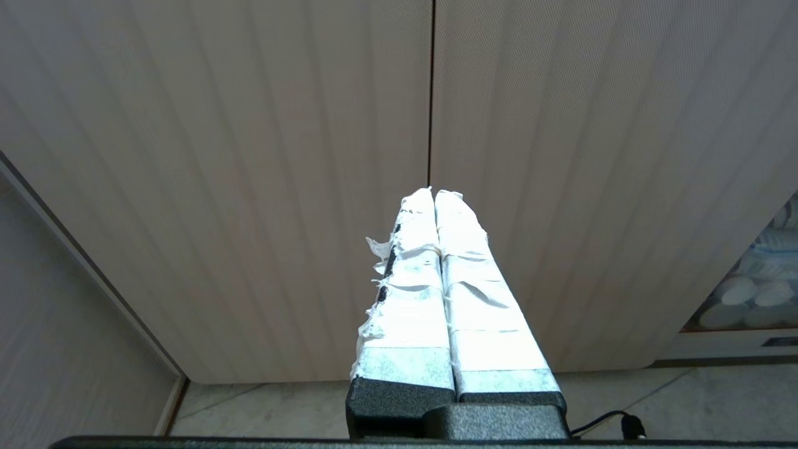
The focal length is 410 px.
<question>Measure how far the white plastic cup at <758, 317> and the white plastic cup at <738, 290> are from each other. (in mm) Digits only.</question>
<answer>107</answer>
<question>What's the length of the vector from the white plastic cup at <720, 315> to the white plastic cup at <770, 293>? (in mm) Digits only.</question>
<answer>83</answer>
